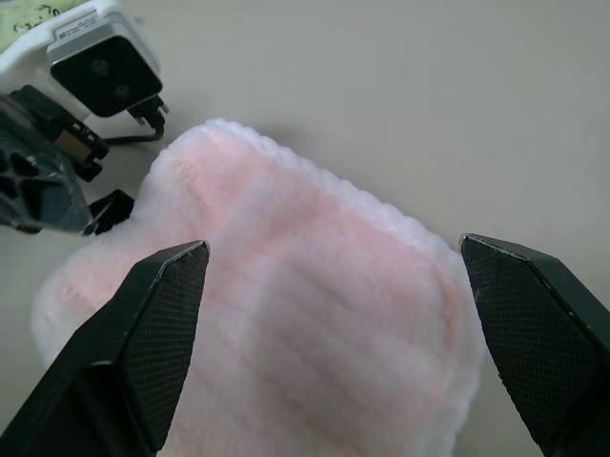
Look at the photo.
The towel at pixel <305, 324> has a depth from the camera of 6 inches.
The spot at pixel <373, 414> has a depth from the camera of 5 inches.
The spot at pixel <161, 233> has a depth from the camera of 7 inches.
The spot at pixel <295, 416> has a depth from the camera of 5 inches.
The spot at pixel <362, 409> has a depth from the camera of 5 inches.
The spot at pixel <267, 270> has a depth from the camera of 6 inches.
